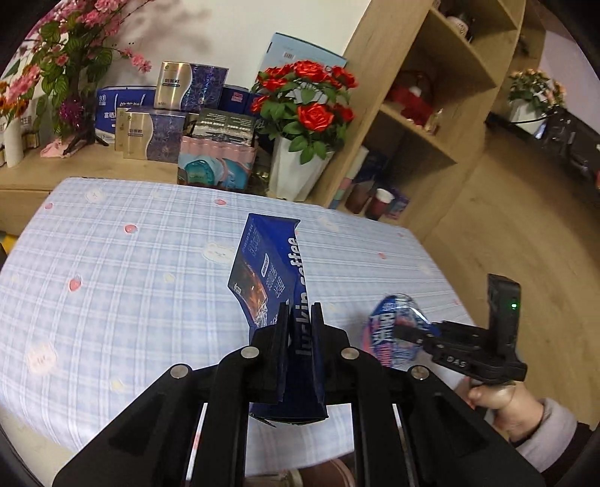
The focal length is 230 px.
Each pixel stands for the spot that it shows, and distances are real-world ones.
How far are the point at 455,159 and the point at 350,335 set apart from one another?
2.338 ft

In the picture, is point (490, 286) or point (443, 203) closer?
point (490, 286)

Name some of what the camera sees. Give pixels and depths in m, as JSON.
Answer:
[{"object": "worktop", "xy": [131, 262], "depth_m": 0.308}]

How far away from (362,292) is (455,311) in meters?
0.36

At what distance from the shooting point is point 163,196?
0.46 metres

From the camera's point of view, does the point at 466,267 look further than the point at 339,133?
Yes

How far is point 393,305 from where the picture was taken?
0.26 metres

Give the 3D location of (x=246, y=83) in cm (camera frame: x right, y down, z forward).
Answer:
(-18.9, -60.0, 66.5)

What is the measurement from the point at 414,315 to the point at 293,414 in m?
0.23

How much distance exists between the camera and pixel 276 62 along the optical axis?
573 mm

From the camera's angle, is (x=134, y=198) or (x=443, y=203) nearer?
(x=134, y=198)

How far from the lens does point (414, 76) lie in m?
0.62

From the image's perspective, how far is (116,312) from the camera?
241 millimetres

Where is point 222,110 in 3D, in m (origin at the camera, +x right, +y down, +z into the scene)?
(-0.233, -0.424, 0.588)

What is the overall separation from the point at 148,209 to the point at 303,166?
402 mm

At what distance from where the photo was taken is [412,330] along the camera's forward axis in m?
0.23

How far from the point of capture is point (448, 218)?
799 mm

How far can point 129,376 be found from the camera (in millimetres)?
192
